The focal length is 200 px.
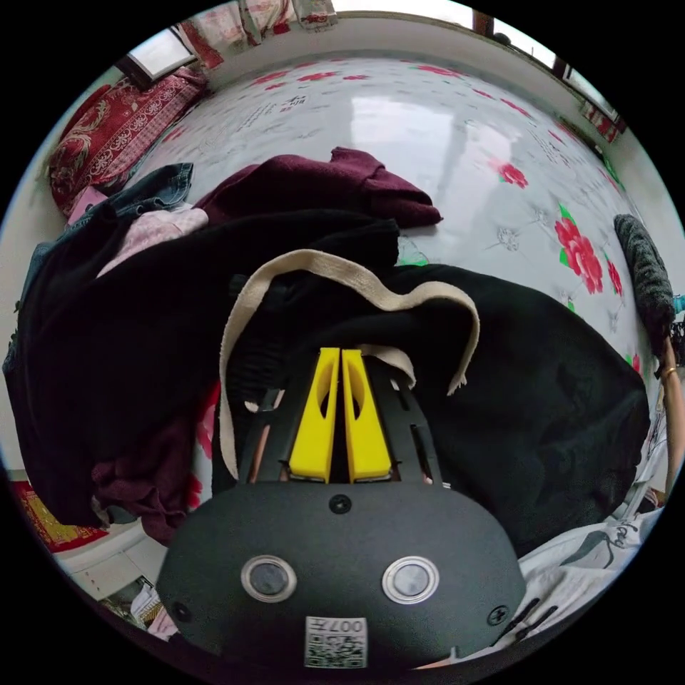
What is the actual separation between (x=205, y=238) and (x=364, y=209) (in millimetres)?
170

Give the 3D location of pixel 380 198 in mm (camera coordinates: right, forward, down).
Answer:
(39, 186, -168)

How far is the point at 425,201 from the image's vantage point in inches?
7.59

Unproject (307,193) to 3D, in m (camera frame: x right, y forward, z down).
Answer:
(-0.043, 0.181, -0.172)

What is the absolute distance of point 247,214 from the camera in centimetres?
19.3

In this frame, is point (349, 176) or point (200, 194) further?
point (200, 194)

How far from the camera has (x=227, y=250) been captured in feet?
0.54

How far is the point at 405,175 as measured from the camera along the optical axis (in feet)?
0.72

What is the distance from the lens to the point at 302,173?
0.535ft

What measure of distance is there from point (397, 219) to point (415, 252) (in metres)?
0.04

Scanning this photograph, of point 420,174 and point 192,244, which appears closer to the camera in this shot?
point 192,244

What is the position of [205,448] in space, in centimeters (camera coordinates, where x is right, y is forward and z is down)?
(-19.7, 21.7, 14.0)

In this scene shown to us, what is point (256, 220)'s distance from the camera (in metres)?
0.16

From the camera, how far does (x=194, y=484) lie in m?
0.22

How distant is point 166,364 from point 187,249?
4.82 inches

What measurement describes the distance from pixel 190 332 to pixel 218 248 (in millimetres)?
95

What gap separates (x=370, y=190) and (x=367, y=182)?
0.01 metres

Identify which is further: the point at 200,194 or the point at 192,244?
the point at 200,194

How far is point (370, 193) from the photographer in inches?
7.21

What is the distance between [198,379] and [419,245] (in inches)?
11.98

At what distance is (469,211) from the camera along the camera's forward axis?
20.7 cm
